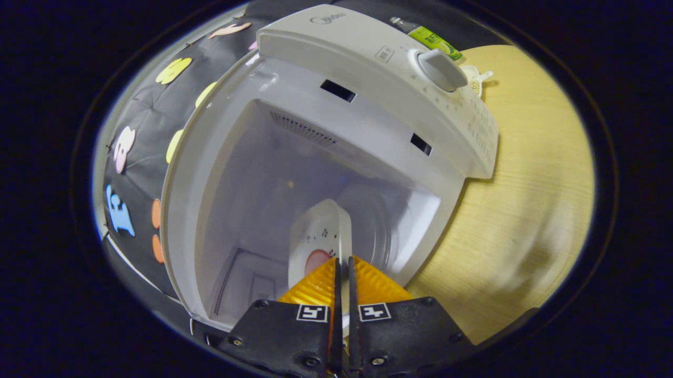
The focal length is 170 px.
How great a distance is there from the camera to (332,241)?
155 mm

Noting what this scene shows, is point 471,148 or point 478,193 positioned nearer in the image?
point 471,148

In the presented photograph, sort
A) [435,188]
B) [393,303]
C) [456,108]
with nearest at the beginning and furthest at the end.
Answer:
[393,303] → [456,108] → [435,188]

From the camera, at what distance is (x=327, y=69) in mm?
76

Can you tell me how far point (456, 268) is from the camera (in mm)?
131

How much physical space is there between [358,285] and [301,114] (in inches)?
5.03

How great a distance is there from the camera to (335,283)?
9.7 cm

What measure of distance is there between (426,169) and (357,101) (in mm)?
87

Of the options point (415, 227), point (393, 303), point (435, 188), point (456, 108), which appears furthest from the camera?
point (415, 227)

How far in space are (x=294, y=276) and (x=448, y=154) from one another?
0.244 m

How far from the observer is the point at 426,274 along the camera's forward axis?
161 mm

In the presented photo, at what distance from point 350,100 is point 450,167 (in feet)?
0.400

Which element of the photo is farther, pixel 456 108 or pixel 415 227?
pixel 415 227

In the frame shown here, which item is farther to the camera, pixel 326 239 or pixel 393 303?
pixel 326 239

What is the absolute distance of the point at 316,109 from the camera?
9.2 centimetres

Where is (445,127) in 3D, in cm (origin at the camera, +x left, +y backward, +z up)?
(-7.9, -9.8, 5.6)

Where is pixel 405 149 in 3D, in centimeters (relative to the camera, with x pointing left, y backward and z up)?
(-5.3, -12.1, 4.0)

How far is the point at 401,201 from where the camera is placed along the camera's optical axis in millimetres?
192

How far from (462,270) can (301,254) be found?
0.196 meters

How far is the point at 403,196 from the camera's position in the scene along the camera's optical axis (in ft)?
0.627

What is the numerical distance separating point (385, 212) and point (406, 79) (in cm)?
17.4

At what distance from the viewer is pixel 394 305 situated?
0.060m

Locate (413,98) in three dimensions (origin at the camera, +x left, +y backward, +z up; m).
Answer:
(-0.048, -0.085, 0.070)
